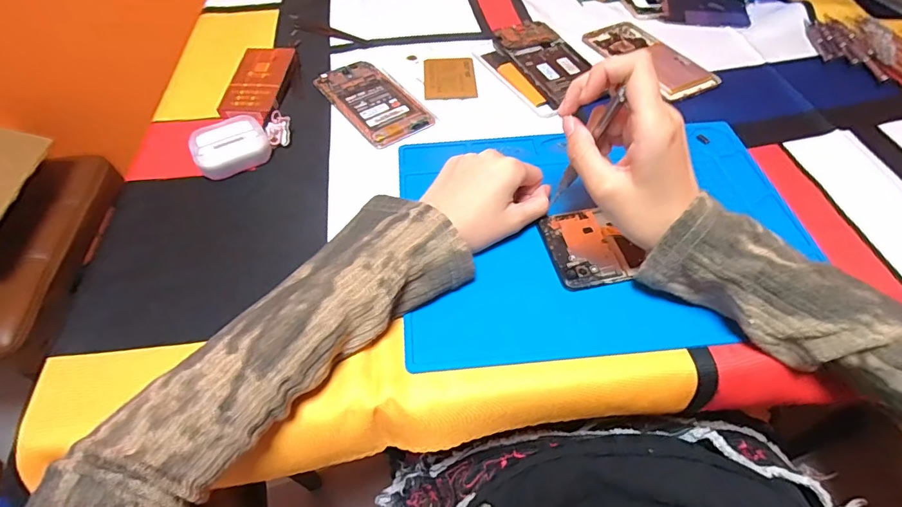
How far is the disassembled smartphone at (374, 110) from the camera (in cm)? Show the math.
Edge pixels: (313, 82), (435, 123)
True size across the view ≈ 13.4 cm
Size in pixels = sqrt((435 - 313)^2 + (123 - 82)^2) = 129 px
Focal length ≈ 450 px
Distance from the camera = focal length * true size / size in pixels = 450 * 13.4 / 129 = 46.7 cm
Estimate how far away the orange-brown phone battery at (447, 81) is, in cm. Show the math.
Edge pixels: (423, 78), (475, 78)
True size across the view ≈ 5.5 cm
Size in pixels = 475 - 423 = 52 px
Distance from the camera = focal length * true size / size in pixels = 450 * 5.5 / 52 = 47.6 cm
